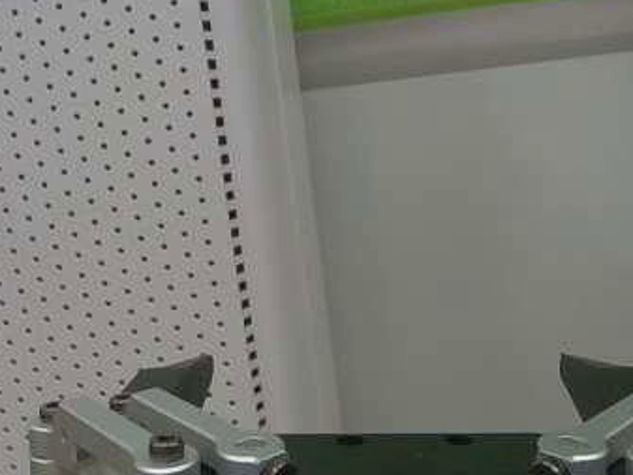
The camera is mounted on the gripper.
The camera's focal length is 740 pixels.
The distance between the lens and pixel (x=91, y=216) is fifty-six centimetres.
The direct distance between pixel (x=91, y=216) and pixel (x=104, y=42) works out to thirteen centimetres.
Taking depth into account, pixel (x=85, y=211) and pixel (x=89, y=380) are thirteen centimetres apart.
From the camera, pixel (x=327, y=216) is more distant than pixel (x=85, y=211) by fifty-three centimetres.
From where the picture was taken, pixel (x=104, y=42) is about fifty-three centimetres away.
